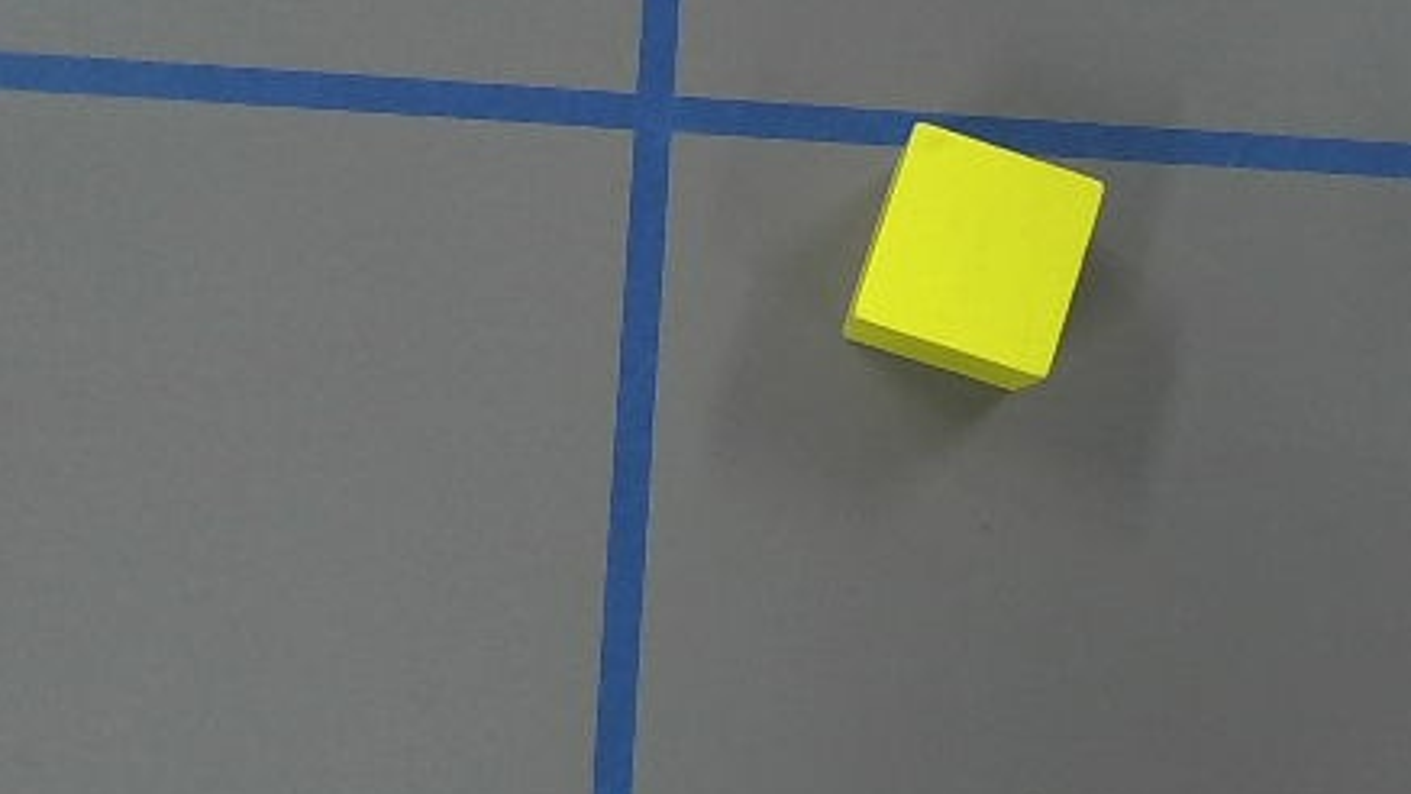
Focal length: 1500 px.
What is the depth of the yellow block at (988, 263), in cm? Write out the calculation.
Real size ≈ 4.9 cm
Edge pixels: (879, 228), (1073, 290)
Size in the image = sqrt((1073 - 879)^2 + (290 - 228)^2) = 204 px
Distance from the camera = focal length * real size / size in the image = 1500 * 4.9 / 204 = 36.0 cm
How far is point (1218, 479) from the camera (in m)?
0.410
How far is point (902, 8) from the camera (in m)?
0.413
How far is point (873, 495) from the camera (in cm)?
40.2
